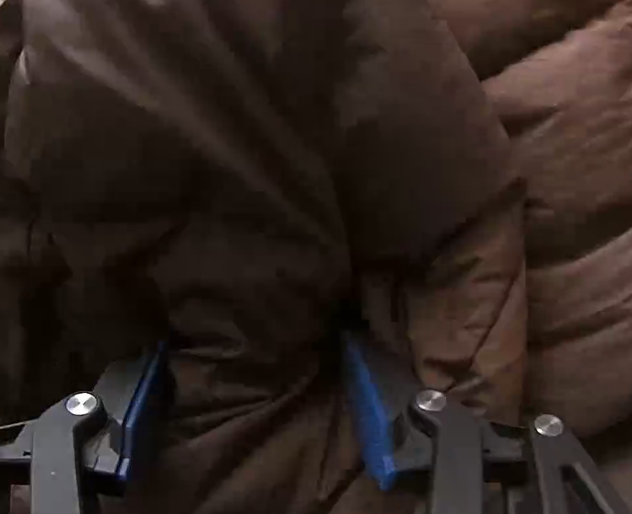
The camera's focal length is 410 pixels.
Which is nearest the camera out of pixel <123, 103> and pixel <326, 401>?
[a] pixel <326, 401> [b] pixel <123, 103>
b
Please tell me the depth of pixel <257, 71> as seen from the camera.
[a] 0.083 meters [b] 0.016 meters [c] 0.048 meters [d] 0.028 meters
a
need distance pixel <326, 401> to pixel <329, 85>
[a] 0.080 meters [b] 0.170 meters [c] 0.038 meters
a
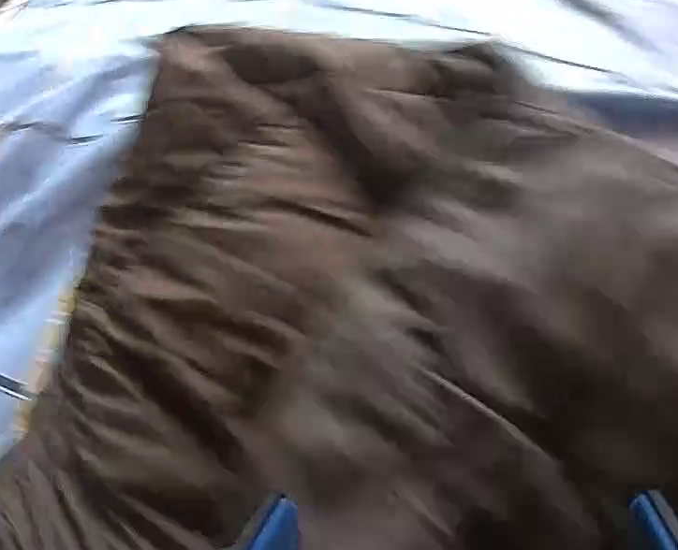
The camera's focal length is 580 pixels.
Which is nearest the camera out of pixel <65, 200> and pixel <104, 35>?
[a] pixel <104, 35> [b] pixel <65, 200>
b
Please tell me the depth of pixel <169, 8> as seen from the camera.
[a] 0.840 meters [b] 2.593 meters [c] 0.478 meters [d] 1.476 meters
c
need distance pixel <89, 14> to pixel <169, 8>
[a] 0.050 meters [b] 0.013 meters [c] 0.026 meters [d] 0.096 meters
d
